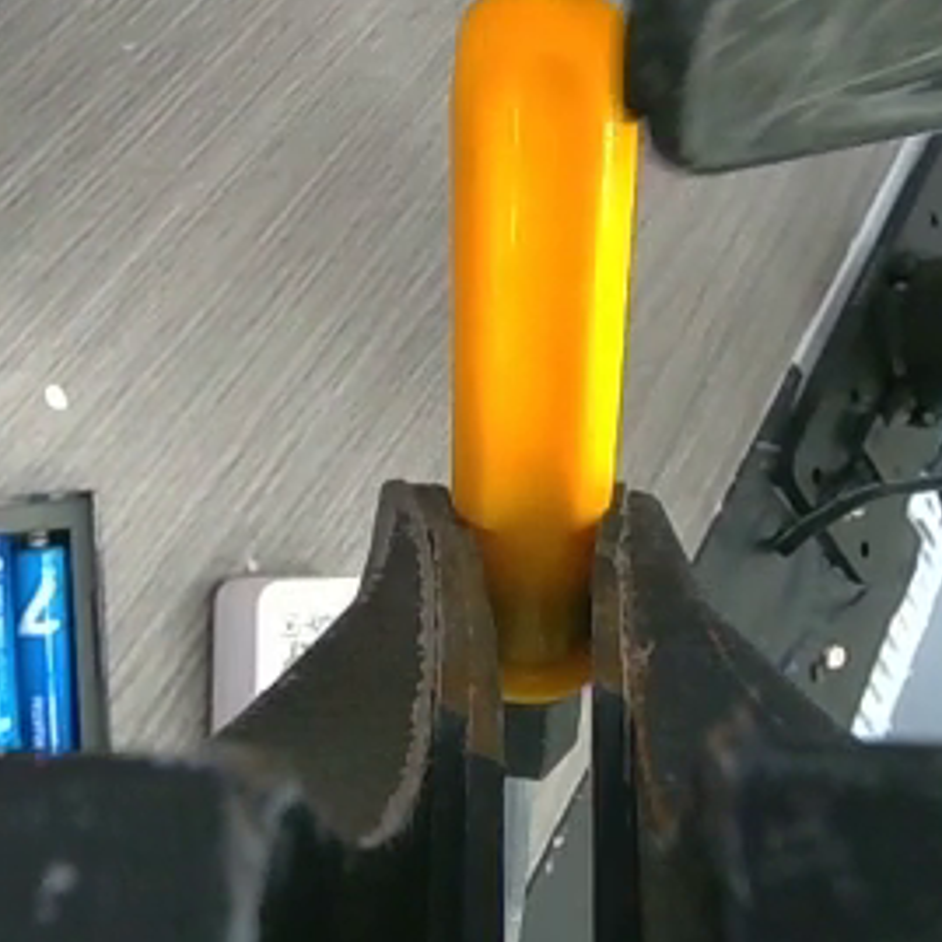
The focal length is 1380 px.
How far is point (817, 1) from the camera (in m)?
0.09
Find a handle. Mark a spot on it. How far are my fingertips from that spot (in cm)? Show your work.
Where the fingertips would meet: pixel (539, 509), depth ≈ 14.9 cm
Handle: pixel (544, 299), depth ≈ 11.7 cm
Ahead = object depth - fingertip depth = 11.7 - 14.9 = -3.2 cm
Right of the fingertips ≈ 0.1 cm
Down from the fingertips ≈ -2.2 cm
Straight-line distance = √(ahead² + right² + down²) = √((-3.2)² + 0.1² + (-2.2)²) = 3.9 cm
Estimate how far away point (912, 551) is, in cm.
54.3
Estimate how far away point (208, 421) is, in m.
0.32
